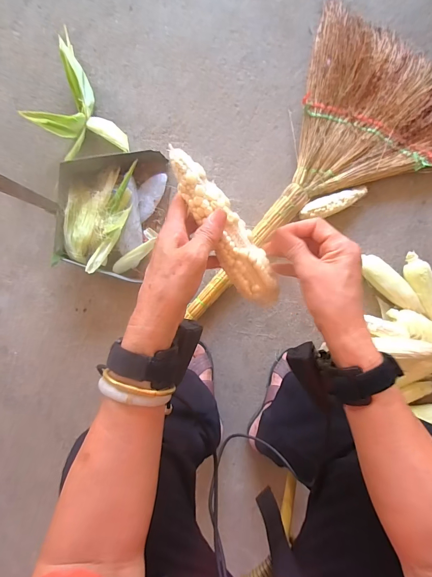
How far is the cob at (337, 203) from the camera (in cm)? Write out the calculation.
Edges: (298, 215), (367, 192)
Actual size ≈ 16.9 cm
Size in the image = √((367 − 298)² + (215 − 192)²) = 73 px
Focal length ≈ 310 px
Distance = focal length × actual size / size in the image = 310 × 16.9 / 73 = 71.8 cm
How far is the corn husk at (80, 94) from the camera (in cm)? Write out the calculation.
Edges: (59, 35), (125, 152)
Actual size ≈ 32.0 cm
Size in the image = √((125 − 59)² + (152 − 35)²) = 134 px
Distance = focal length × actual size / size in the image = 310 × 32.0 / 134 = 74.0 cm
